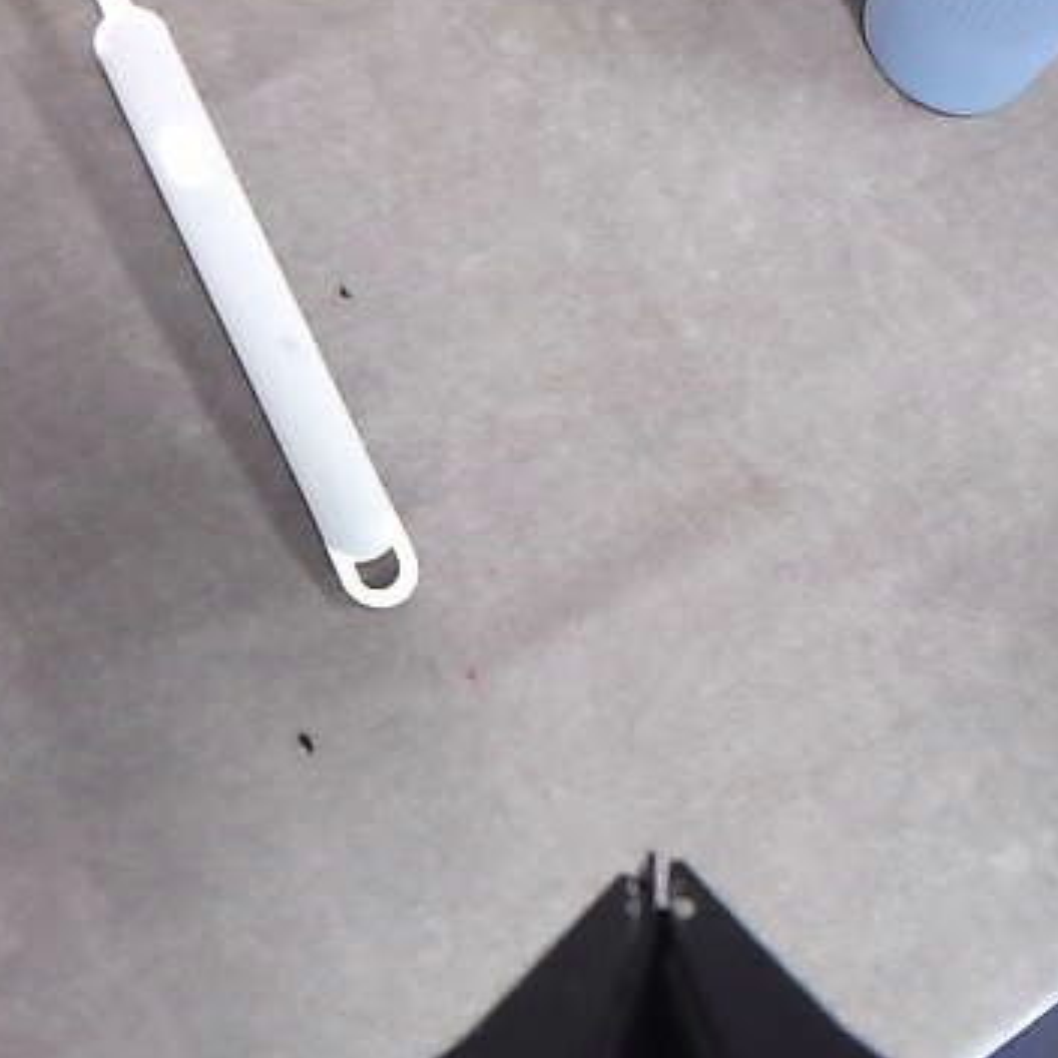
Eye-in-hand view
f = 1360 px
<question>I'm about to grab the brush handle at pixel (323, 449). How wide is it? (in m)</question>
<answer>It's about 0.019 m across.</answer>
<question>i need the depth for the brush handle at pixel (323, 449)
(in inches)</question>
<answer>Close to 13.4 in.</answer>
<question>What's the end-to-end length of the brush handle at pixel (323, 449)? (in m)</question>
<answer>0.171 m.</answer>
